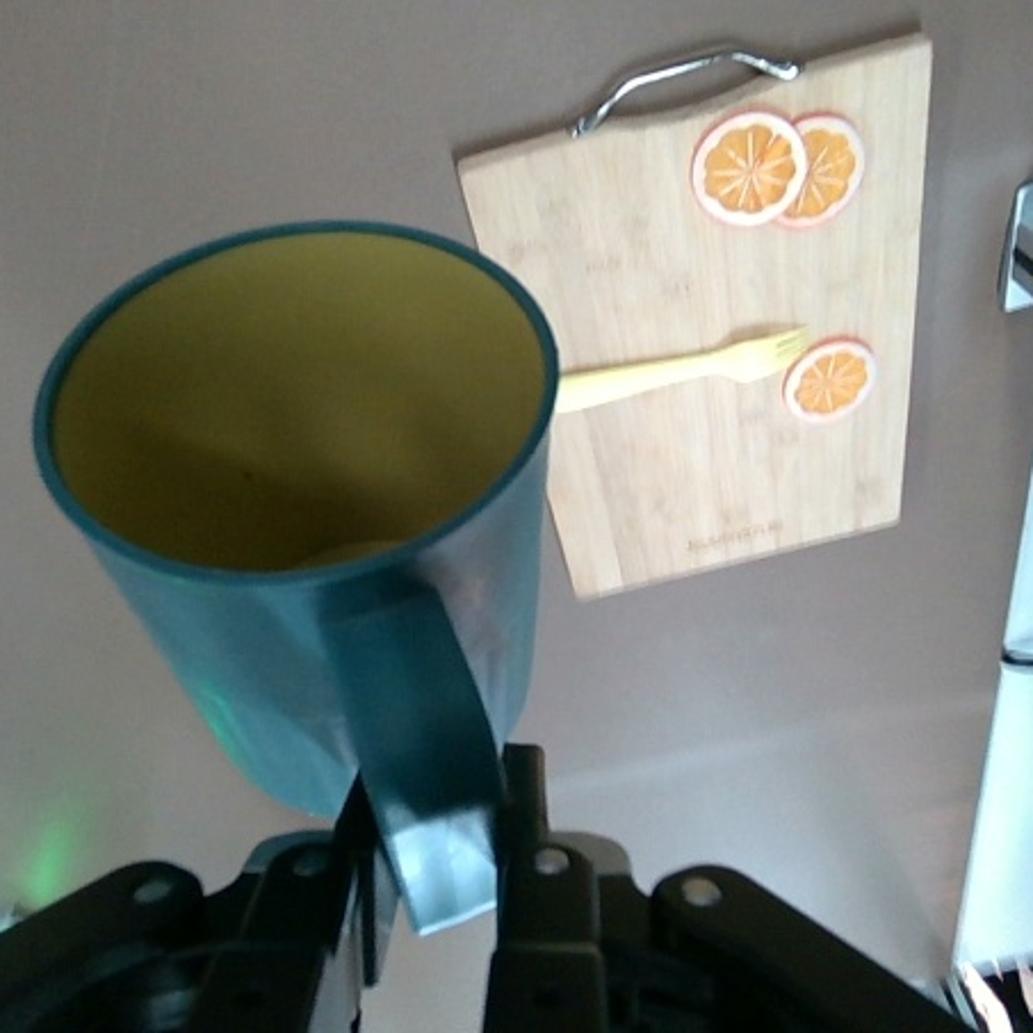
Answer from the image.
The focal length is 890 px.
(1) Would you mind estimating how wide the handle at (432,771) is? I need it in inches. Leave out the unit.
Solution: 0.7
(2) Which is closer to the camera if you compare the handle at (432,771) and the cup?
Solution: handle
